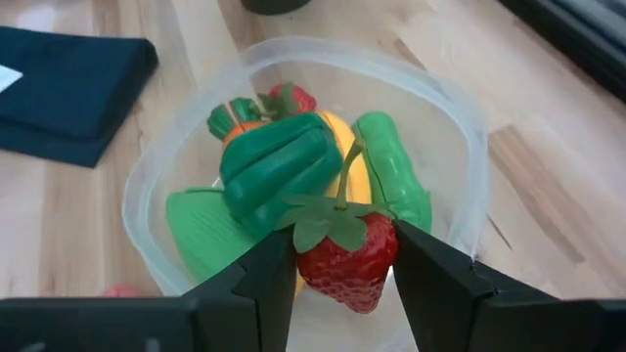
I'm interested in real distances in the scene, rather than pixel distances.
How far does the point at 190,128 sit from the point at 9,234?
146 mm

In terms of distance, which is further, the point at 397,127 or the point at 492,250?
the point at 397,127

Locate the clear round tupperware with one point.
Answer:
[460, 127]

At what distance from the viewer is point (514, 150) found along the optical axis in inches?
8.18

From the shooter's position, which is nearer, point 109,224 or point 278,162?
point 278,162

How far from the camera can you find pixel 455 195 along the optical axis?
198 millimetres

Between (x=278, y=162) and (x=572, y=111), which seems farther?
(x=572, y=111)

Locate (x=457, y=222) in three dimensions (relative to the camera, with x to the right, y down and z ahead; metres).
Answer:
(0.081, 0.025, 0.181)

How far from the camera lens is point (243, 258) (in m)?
0.076

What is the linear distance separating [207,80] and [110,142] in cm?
9.4

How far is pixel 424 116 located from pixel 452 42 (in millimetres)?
85

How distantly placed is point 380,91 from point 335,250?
0.183 meters

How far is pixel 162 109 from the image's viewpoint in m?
0.266

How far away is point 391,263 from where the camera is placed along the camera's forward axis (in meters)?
0.096

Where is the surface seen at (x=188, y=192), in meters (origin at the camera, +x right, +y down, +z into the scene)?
(-0.071, 0.008, 0.178)

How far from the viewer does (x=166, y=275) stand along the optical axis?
0.499ft

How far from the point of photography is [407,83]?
191 millimetres

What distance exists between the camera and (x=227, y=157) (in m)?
0.143
